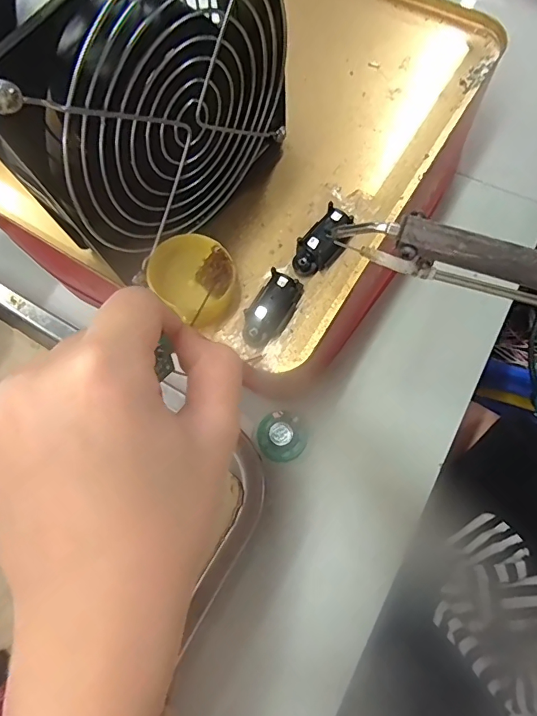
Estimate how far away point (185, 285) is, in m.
0.205
